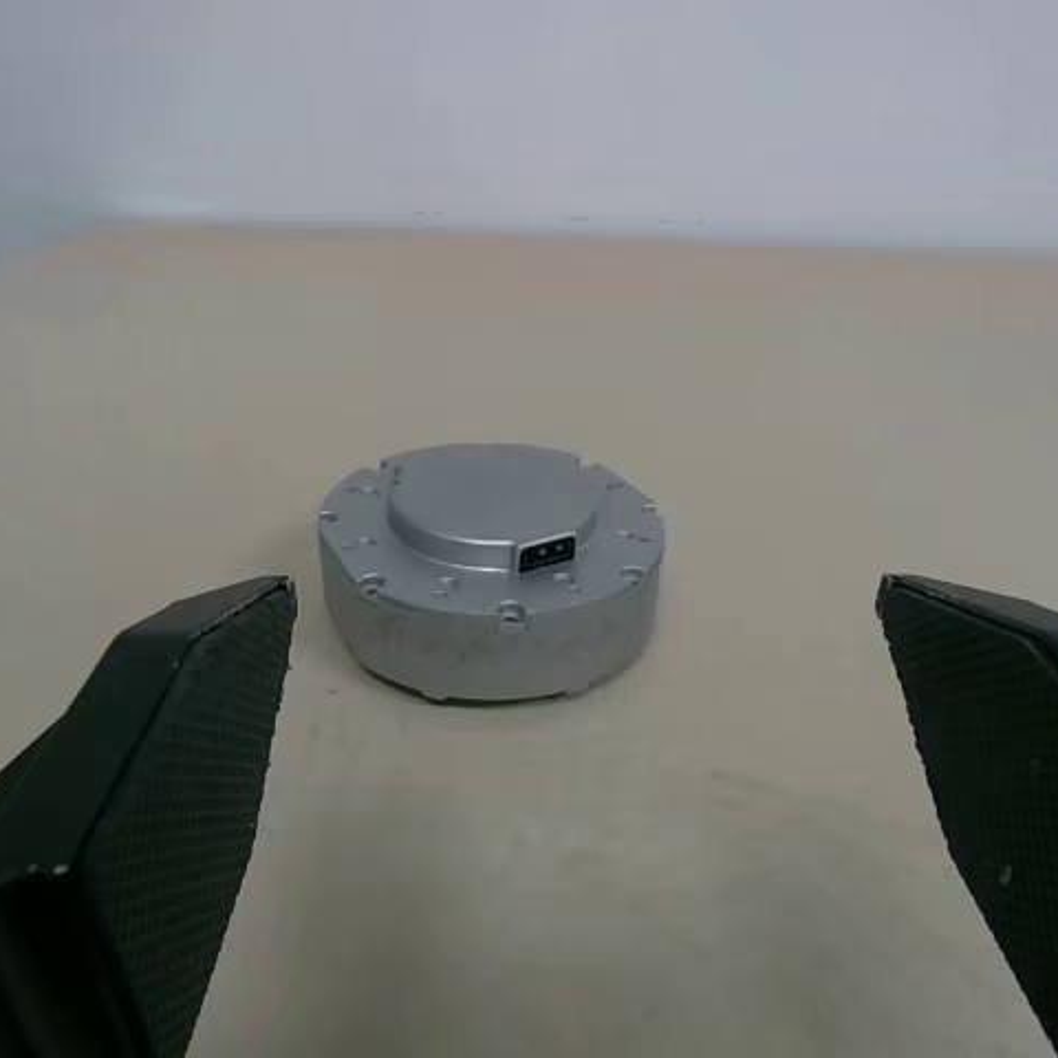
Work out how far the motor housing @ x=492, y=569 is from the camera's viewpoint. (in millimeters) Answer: 210 mm.
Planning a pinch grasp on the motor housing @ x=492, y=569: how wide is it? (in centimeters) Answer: 8.4 cm.
